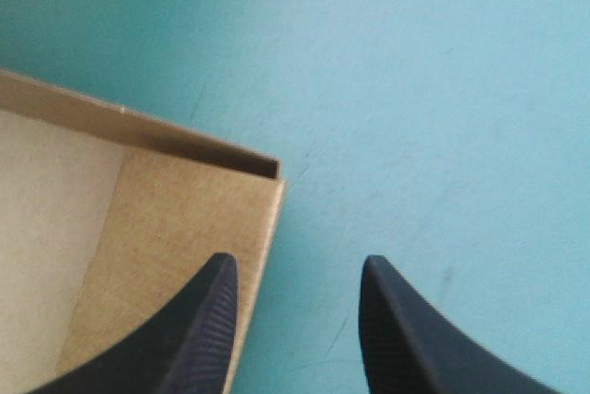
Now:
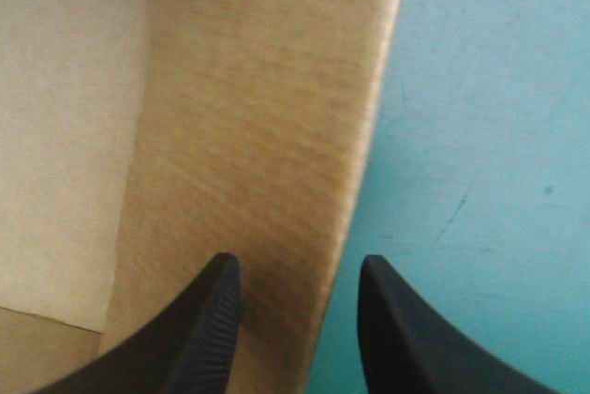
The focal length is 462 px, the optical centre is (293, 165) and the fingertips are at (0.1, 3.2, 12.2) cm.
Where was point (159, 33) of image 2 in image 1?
[124, 204]
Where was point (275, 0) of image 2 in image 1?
[209, 197]
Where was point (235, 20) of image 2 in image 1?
[183, 204]
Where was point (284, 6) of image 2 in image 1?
[214, 201]
